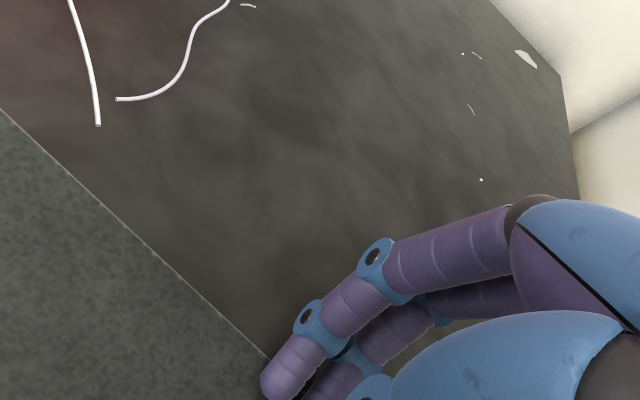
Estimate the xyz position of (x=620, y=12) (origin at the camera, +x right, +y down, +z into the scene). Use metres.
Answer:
(0.300, -0.187, 0.563)

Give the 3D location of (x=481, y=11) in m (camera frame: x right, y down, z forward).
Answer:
(0.154, -0.179, 0.536)

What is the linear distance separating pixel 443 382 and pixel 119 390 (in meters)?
0.10

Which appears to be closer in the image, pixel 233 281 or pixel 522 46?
pixel 233 281

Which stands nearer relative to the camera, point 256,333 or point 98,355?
point 98,355

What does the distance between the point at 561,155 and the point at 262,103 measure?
332 mm

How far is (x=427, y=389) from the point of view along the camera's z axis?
98 mm

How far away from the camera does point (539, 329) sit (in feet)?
0.28

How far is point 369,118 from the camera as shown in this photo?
31.8cm

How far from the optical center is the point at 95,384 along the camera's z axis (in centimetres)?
15.8

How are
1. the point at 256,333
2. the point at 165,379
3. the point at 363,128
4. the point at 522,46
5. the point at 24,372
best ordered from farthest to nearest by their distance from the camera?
the point at 522,46 → the point at 363,128 → the point at 256,333 → the point at 165,379 → the point at 24,372

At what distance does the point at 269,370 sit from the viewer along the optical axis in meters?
0.18

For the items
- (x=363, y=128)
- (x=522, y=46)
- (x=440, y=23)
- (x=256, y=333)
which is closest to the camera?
(x=256, y=333)

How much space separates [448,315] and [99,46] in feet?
0.53

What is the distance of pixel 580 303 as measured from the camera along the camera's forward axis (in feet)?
0.30

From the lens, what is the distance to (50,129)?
0.19 m

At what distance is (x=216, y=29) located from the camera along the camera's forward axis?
0.876ft

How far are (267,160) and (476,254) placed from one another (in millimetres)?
127

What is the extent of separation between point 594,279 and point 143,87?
0.18m

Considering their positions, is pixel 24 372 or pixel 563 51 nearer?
pixel 24 372

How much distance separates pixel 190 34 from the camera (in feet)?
0.83

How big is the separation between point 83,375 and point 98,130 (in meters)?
0.09

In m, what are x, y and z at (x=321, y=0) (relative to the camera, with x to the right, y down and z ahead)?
(0.001, -0.122, 0.346)
